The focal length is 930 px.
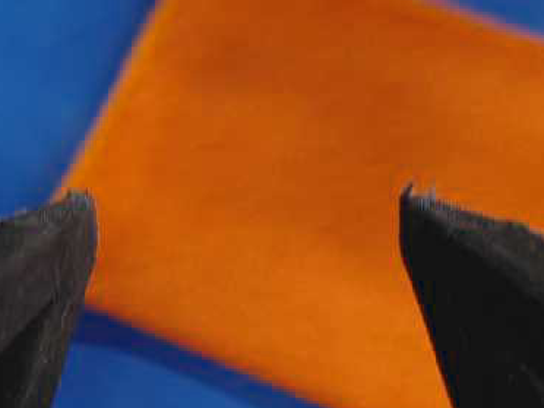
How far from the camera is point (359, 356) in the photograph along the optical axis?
264 millimetres

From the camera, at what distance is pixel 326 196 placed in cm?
28.4

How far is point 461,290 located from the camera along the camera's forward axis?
126 millimetres

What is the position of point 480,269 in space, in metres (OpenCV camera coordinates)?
(0.026, 0.008, 0.117)

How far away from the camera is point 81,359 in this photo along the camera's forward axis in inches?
10.16

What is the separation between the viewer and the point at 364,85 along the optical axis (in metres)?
0.304

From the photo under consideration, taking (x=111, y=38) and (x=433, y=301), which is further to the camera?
(x=111, y=38)

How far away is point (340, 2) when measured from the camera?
320 millimetres

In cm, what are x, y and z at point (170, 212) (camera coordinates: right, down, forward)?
(-3.0, 0.3, 27.8)

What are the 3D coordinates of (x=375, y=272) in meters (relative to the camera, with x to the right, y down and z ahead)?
(0.030, 0.020, 0.274)

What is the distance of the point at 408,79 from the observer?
12.07 inches

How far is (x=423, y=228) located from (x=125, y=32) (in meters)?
0.194

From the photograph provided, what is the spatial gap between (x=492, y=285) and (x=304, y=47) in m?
0.207

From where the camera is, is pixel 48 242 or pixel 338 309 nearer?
pixel 48 242

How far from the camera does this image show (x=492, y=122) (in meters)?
0.301

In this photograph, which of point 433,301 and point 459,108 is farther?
point 459,108

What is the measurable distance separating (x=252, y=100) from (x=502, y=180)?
82 millimetres

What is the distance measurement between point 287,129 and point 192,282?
0.060 meters

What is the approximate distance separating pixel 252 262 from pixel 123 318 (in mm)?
41

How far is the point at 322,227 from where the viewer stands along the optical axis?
0.279 meters

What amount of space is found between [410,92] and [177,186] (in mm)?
82
